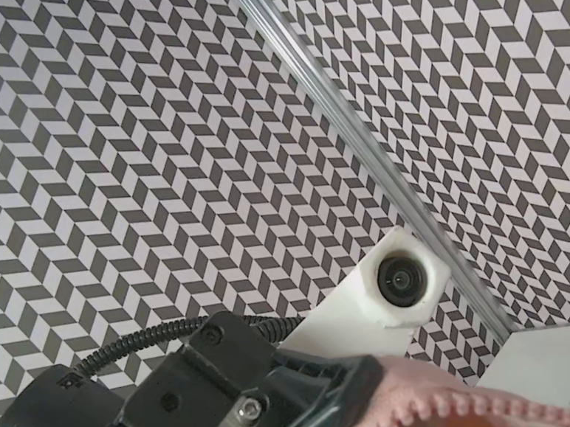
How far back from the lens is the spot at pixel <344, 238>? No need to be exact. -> The camera is 84 cm from the spot at pixel <344, 238>.
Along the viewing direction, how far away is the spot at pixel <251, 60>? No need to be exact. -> Roughly 87 cm from the viewpoint.
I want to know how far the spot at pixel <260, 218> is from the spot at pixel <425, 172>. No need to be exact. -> About 28 cm apart.
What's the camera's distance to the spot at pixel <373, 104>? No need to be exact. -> Approximately 82 cm.
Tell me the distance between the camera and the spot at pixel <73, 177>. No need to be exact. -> The depth is 74 cm.
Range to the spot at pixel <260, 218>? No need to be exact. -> The camera is 80 cm from the spot at pixel <260, 218>.
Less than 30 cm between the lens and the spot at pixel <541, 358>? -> no
